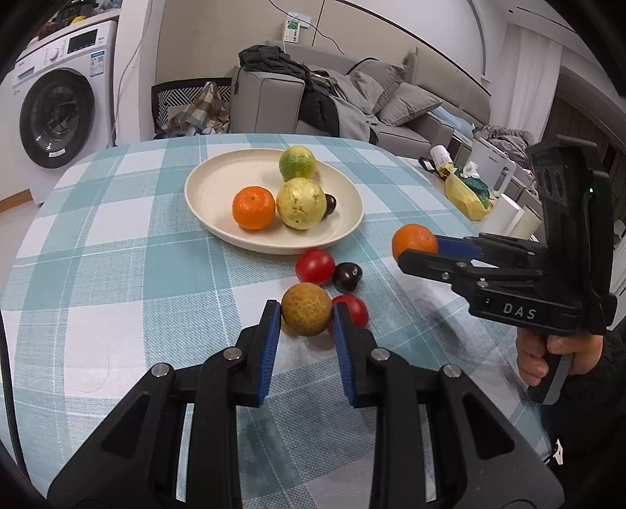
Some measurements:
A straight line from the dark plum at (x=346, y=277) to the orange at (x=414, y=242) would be 60 mm long.
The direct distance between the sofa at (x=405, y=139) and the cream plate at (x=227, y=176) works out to 1269 mm.
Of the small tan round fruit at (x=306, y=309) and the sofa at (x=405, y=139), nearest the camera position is the small tan round fruit.
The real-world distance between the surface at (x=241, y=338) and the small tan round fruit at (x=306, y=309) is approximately 37 mm.
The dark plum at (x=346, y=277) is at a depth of 190 mm.
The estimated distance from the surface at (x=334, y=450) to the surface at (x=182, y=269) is 177 mm.
